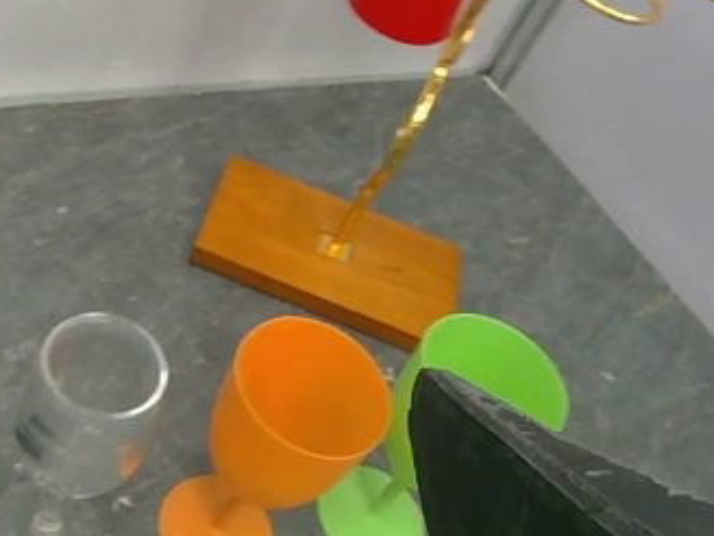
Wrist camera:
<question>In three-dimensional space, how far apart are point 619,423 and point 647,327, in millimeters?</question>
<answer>~130 millimeters.</answer>
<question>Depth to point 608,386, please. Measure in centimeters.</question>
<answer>~82.2 centimeters.</answer>
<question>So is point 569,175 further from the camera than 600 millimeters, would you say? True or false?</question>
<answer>True.</answer>
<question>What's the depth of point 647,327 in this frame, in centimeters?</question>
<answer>~89.7 centimeters.</answer>
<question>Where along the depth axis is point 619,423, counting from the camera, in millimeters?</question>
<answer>~799 millimeters.</answer>
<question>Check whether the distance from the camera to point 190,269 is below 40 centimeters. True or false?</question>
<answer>False.</answer>
